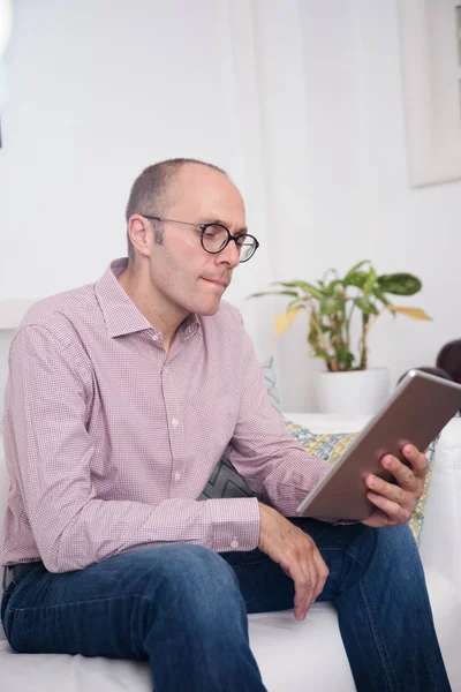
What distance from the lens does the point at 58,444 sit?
1193mm

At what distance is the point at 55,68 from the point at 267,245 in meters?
1.14

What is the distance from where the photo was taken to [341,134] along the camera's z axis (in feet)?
10.9

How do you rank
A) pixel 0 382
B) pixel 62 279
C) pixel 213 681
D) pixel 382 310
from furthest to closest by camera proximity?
pixel 382 310, pixel 62 279, pixel 0 382, pixel 213 681

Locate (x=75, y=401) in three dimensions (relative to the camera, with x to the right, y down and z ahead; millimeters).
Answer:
(-253, 91, 1256)

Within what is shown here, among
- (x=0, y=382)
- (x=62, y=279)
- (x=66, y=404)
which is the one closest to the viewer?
(x=66, y=404)

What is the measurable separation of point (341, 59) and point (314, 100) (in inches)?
9.2

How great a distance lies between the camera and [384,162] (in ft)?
10.9

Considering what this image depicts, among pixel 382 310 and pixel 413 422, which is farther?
pixel 382 310

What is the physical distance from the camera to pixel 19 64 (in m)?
2.23

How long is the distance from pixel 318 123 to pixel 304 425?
1.68 metres

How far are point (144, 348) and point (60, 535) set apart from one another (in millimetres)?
401

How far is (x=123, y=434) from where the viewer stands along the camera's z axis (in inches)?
53.0

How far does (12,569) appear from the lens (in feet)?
4.52

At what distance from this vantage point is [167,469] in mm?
1399

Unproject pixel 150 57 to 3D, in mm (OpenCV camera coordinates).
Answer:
(-281, -1014, 2703)

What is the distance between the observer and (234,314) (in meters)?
1.72

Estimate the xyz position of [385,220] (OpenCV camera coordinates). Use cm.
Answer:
(67, -54, 334)

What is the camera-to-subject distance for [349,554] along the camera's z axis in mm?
1377

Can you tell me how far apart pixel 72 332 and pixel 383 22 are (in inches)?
99.5

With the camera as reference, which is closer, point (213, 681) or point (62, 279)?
point (213, 681)

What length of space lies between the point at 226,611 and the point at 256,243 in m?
0.77

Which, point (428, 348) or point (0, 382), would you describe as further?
point (428, 348)
